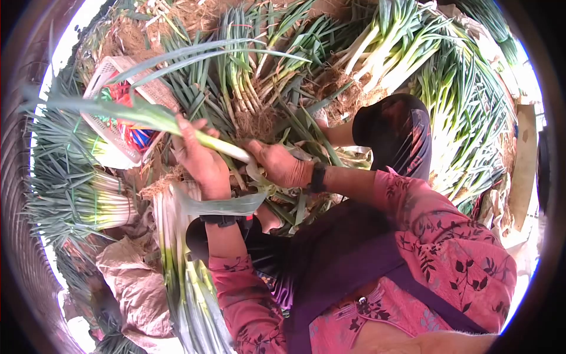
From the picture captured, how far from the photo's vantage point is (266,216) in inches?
27.80

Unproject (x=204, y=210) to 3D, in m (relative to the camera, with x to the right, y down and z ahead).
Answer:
(-0.111, 0.060, 0.264)

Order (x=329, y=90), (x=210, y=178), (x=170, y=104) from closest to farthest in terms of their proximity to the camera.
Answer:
1. (x=210, y=178)
2. (x=329, y=90)
3. (x=170, y=104)

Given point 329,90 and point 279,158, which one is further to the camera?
point 329,90

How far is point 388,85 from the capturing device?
23.18 inches

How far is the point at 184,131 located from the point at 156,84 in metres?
0.782

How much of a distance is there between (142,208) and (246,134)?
0.969m

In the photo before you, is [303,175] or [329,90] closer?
[303,175]

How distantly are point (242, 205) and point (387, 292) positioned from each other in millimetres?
247

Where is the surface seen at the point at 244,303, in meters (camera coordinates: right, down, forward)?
(-0.055, 0.232, 0.254)

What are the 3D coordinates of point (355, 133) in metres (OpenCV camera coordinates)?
(0.241, -0.117, 0.502)

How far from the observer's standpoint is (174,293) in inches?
18.16

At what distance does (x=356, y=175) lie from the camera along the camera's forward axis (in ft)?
1.069

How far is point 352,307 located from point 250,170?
1.015 feet

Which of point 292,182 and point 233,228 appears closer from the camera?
point 233,228

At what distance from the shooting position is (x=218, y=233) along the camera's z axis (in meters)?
0.283

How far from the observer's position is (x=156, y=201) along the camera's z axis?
60.8 centimetres

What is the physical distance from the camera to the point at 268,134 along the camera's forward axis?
2.399 ft

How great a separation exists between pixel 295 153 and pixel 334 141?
153 millimetres

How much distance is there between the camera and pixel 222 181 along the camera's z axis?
0.956 ft

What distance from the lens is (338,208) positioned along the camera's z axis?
1.499 ft

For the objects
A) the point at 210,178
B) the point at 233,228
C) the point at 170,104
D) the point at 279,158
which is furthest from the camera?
the point at 170,104

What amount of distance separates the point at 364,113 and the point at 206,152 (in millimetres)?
428
